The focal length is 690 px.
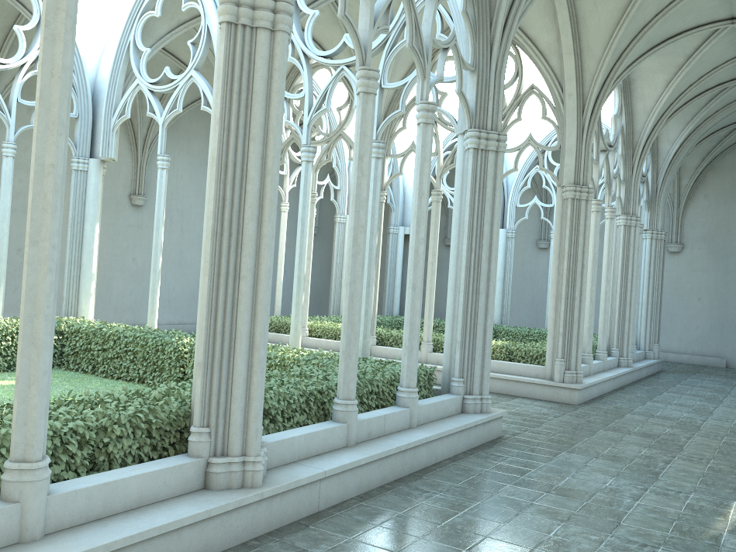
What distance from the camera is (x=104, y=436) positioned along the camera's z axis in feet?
16.1

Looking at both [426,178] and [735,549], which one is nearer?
[735,549]

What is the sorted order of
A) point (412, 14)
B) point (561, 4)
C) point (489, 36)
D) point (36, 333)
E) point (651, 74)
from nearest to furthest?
point (36, 333) → point (412, 14) → point (489, 36) → point (561, 4) → point (651, 74)

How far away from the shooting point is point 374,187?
1013 centimetres

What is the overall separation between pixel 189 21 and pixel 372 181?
6623mm

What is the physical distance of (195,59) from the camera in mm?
12126

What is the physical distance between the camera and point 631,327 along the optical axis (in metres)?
16.9

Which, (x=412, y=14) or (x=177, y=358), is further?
(x=177, y=358)

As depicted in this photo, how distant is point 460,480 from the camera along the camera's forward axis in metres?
7.07

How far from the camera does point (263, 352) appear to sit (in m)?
5.21

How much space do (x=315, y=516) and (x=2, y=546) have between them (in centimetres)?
252

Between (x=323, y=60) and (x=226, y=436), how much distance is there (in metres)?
7.12

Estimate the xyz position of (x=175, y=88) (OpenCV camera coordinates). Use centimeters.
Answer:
(-349, -340, 1246)

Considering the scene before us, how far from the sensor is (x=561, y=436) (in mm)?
9696

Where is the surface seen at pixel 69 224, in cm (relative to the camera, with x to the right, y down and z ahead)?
(-588, -102, 1349)

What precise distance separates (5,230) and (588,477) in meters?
10.6

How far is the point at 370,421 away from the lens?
7.02 m

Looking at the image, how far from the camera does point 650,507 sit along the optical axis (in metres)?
6.59

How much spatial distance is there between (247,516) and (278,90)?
3.19 meters

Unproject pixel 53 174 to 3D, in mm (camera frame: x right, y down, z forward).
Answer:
(-1801, -579, 3915)

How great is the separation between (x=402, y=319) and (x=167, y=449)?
59.1 feet

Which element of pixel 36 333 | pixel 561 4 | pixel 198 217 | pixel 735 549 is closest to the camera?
pixel 36 333
